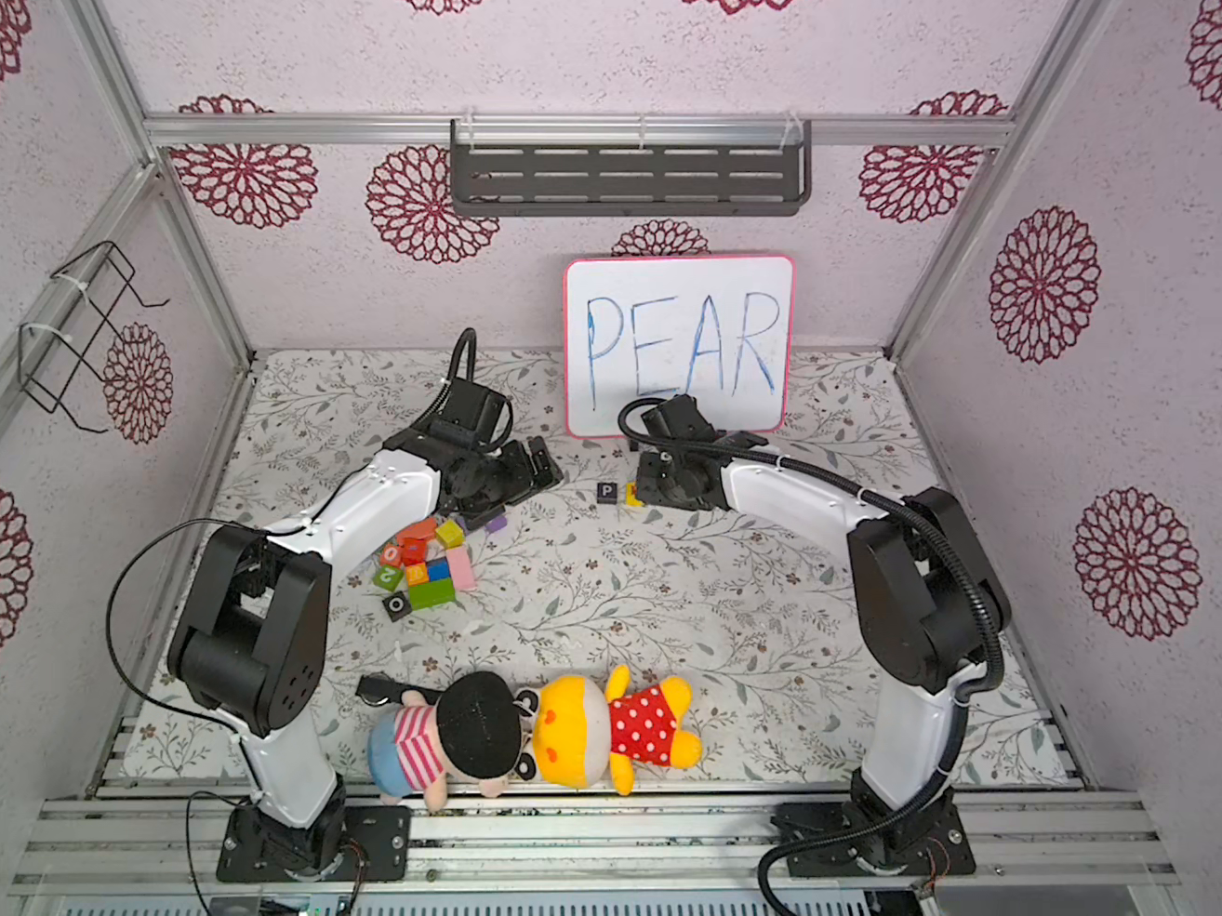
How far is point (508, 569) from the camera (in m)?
0.971
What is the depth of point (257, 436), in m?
1.123
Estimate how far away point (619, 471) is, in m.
1.081
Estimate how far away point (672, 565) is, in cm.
97.8
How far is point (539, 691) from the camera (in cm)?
80.2
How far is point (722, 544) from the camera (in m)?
1.000
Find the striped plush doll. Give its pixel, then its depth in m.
(471, 734), 0.743 m
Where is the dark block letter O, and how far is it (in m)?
(395, 604), 0.924 m
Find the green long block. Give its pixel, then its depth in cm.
(431, 592), 94.5 cm
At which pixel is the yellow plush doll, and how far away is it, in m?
(582, 732), 0.761 m
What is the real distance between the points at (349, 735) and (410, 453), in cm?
40.2
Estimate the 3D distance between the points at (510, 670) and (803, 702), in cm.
36.6
